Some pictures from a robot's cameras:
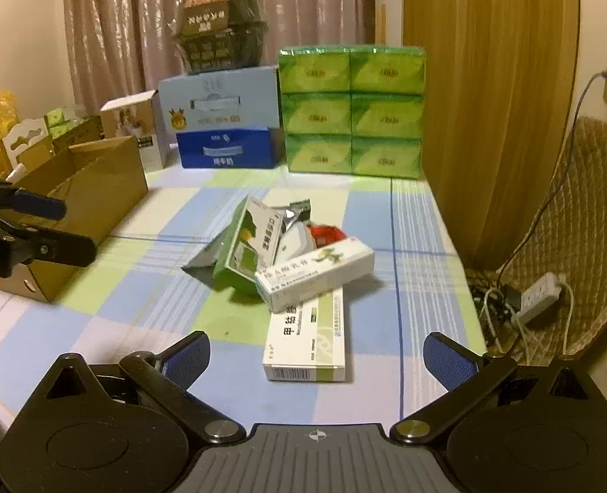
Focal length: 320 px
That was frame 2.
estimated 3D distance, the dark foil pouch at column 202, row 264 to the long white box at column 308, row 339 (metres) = 0.170
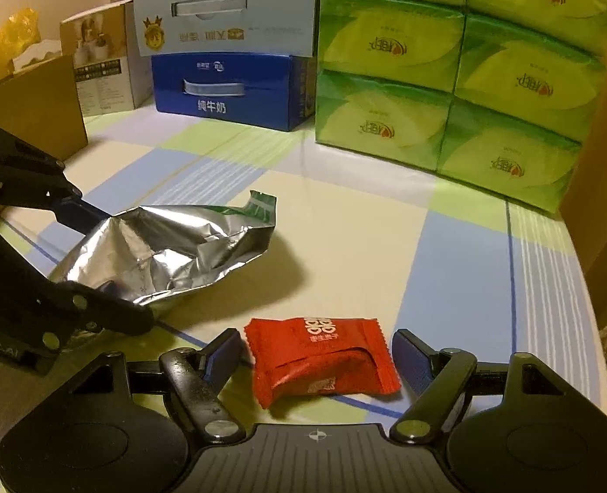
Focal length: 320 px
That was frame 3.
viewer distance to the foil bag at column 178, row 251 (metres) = 0.158
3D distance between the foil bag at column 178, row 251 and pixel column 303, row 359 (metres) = 0.082
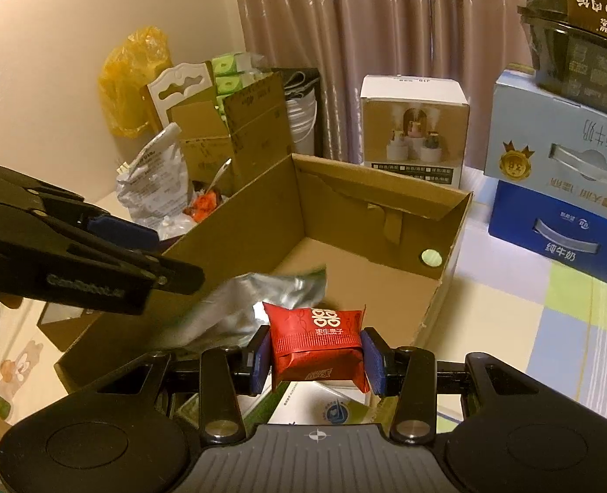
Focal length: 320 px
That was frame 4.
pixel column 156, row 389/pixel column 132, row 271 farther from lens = pixel column 132, row 271
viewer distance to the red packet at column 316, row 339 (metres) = 0.127
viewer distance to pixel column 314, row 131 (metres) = 1.535
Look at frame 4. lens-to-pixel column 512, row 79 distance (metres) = 0.299
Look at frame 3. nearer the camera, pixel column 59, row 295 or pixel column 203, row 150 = pixel column 59, row 295
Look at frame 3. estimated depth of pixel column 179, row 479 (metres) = 0.040
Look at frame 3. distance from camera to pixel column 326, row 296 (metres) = 0.188
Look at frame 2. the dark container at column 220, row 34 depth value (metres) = 0.521
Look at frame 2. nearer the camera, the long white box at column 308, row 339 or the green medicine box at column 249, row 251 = long white box
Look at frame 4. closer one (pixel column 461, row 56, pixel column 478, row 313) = pixel column 478, row 313
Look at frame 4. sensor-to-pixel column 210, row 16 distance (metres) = 1.436
